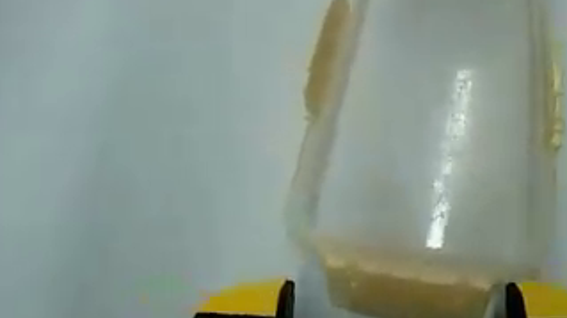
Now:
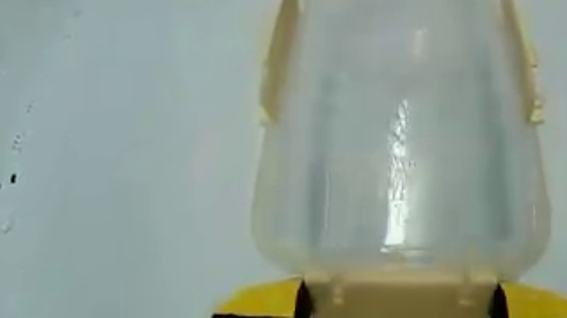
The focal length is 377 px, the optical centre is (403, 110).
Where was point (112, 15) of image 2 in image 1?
out of view
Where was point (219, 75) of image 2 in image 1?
out of view
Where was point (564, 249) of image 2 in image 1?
out of view
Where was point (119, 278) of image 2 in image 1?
out of view
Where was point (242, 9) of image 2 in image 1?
out of view
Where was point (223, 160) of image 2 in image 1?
out of view
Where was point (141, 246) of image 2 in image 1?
out of view
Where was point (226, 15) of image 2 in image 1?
out of view
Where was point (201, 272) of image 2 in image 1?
out of view
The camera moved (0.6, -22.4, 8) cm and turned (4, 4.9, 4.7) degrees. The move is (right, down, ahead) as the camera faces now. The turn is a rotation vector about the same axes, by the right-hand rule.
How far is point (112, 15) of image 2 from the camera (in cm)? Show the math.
Match in image 1: out of view, so can't triangulate
Depth ≈ 29.5 cm
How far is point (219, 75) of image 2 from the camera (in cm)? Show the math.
Match in image 1: out of view, so can't triangulate
Depth ≈ 24.6 cm
